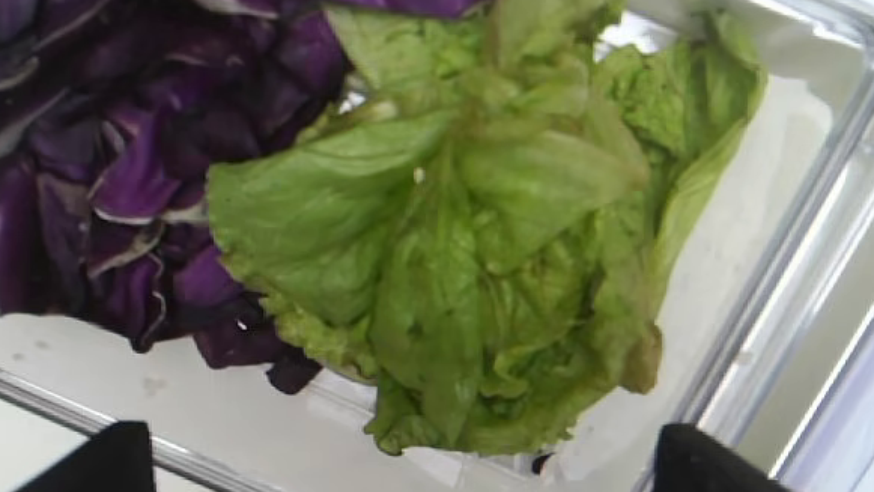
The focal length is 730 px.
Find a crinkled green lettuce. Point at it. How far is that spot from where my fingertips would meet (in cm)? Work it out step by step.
Where the fingertips would meet: pixel (404, 480), depth ≈ 11.9 cm
Crinkled green lettuce: pixel (467, 239), depth ≈ 16.2 cm
Ahead = object depth − fingertip depth = 16.2 − 11.9 = 4.3 cm
Right of the fingertips ≈ 1.4 cm
Down from the fingertips ≈ -4.1 cm
Straight-line distance = √(ahead² + right² + down²) = √(4.3² + 1.4² + (-4.1)²) = 6.1 cm
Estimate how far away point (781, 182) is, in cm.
18.0
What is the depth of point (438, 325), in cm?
16.2
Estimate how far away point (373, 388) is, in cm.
20.4
